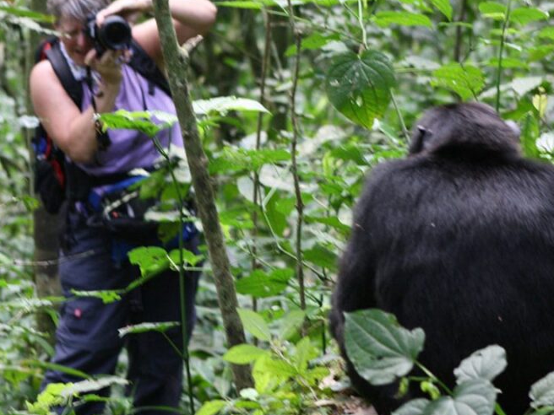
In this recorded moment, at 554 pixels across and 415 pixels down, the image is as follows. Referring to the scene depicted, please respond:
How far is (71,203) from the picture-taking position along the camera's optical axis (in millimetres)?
9336

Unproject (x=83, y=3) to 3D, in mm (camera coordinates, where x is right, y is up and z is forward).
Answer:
(-901, 948, 9055)

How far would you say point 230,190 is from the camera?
26.2 ft

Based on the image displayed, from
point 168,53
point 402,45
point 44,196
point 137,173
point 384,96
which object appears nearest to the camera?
point 168,53

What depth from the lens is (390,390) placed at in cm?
586

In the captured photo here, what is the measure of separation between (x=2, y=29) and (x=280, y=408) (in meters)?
7.61

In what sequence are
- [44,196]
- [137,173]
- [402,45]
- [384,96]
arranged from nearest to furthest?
[384,96] < [137,173] < [44,196] < [402,45]

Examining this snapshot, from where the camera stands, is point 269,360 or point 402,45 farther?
point 402,45

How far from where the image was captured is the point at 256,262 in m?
9.09

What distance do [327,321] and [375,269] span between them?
104cm

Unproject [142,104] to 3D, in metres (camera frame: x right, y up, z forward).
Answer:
(-0.64, 0.49, 9.27)

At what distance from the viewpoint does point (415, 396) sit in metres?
5.66

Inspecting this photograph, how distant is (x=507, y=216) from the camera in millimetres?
5332

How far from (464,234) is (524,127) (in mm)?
1494

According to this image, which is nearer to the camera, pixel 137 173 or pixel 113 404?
pixel 137 173

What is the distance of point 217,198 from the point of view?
1201 centimetres

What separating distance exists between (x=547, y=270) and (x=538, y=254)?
5 centimetres

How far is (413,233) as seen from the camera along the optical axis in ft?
18.1

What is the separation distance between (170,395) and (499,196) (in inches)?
183

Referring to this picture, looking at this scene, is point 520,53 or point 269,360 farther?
point 520,53

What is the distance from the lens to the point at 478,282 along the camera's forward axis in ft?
17.3

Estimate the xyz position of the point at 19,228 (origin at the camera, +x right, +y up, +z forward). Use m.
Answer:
(-1.92, -0.15, 14.53)

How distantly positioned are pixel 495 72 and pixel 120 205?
4.68 metres
